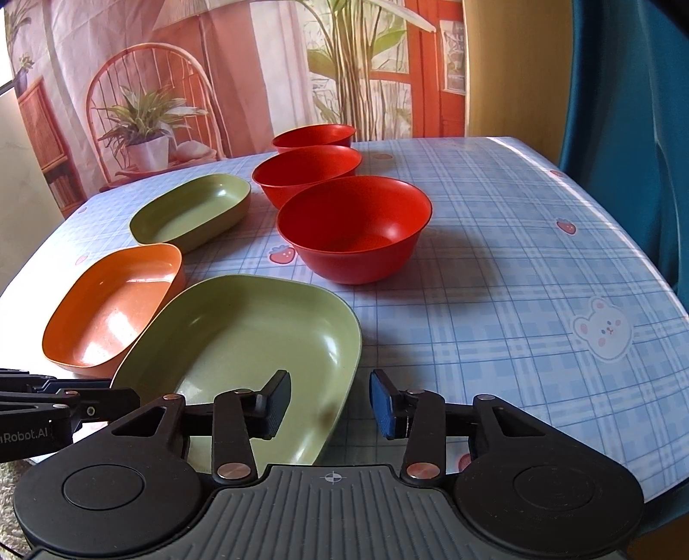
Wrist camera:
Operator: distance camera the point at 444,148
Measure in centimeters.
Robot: 46.2 centimeters.
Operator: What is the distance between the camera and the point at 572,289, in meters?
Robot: 0.217 meters.
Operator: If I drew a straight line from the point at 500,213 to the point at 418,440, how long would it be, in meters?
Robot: 0.318 meters.
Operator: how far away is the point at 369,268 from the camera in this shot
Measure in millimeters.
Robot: 220 millimeters.
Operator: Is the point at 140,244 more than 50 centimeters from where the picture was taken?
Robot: No.
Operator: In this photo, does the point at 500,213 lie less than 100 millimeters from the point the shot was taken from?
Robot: No.
